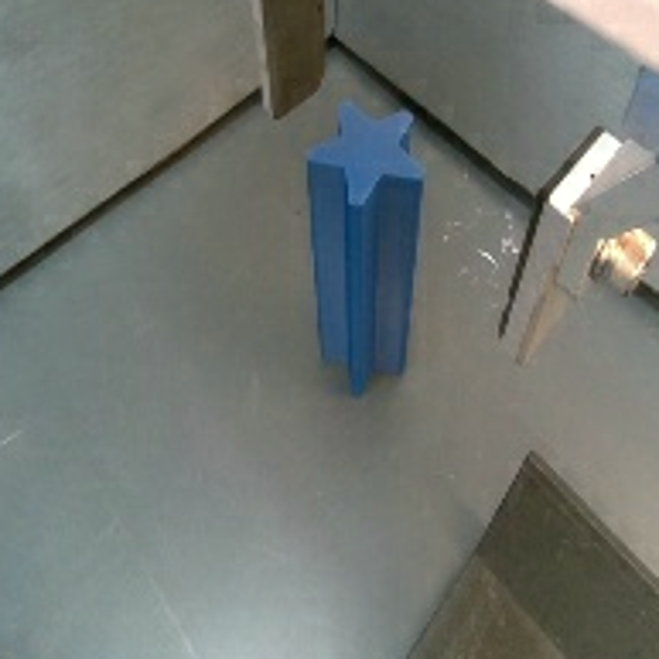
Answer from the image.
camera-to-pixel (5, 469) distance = 25.6 cm
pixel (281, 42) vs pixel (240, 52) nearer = Pixel (281, 42)
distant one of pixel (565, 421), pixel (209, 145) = Pixel (209, 145)
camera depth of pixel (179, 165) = 34.1 cm
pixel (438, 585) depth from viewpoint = 22.3 cm
